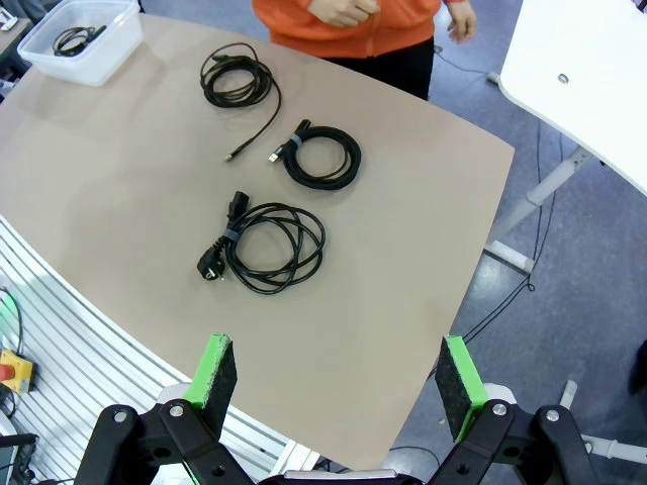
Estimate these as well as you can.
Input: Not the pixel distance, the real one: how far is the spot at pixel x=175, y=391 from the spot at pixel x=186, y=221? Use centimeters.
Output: 48.2cm
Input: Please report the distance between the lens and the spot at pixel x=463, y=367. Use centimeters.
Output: 11.5cm
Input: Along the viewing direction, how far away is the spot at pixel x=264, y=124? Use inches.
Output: 23.7in
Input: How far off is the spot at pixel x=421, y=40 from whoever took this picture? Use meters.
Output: 0.750m
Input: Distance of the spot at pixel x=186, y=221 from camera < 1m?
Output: Yes
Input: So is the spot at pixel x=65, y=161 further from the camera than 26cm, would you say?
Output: Yes
